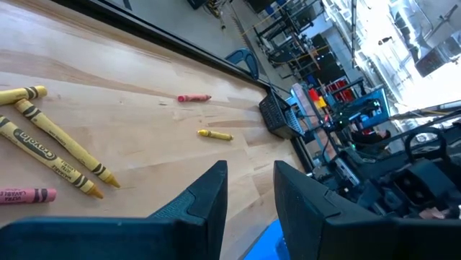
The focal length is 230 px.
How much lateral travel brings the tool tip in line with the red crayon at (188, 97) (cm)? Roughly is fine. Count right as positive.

-8

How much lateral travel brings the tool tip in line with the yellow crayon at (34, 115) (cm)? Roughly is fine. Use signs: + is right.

-15

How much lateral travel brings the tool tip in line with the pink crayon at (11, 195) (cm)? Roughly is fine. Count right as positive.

-14

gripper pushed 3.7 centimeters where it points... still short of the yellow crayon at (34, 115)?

Yes.

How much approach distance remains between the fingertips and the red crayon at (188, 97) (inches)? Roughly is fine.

10

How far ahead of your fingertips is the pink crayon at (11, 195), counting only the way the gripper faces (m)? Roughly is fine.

0.02

